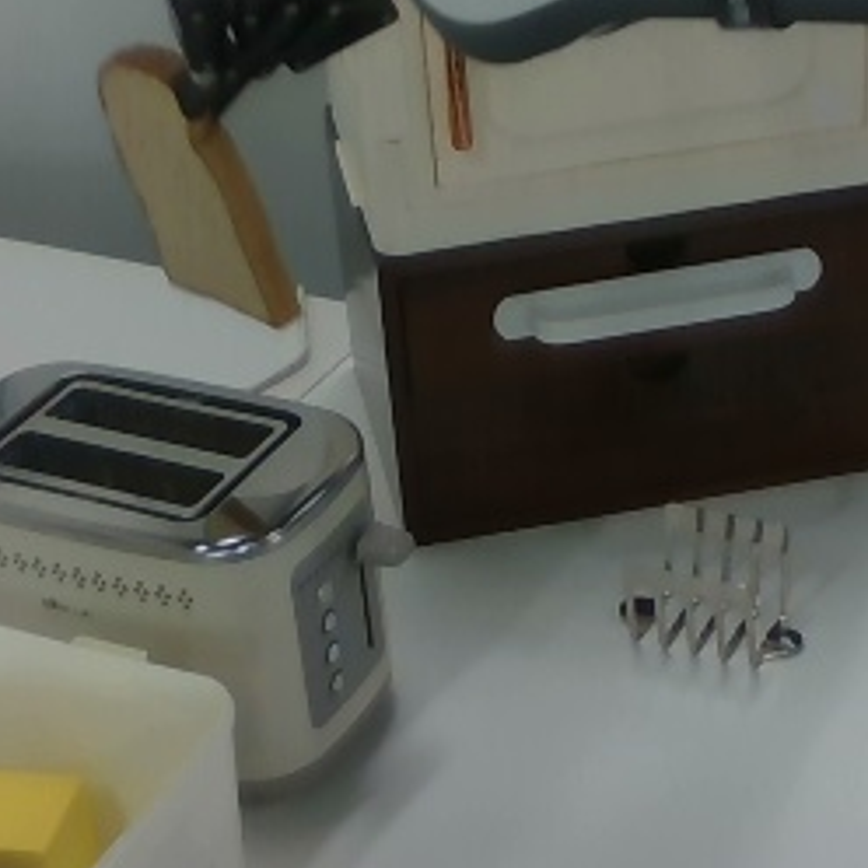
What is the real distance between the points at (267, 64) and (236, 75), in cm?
1.8
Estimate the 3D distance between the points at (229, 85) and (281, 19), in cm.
7.5
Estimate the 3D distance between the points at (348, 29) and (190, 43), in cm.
8.5
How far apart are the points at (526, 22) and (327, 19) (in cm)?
25.0
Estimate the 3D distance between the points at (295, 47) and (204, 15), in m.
0.063
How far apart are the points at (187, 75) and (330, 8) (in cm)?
8.7
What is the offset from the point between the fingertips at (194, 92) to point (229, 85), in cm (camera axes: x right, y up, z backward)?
1.9, 0.1, 1.5
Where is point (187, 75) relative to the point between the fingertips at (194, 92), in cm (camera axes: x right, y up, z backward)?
0.0, 0.4, 2.6
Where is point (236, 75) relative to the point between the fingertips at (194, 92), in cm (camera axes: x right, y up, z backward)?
2.2, 0.5, 2.0
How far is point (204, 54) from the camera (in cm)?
98.4
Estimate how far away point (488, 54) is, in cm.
77.4
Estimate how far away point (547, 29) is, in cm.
75.1
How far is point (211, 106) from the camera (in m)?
1.044
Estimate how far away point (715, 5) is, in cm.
71.3
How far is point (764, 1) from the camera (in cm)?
70.4
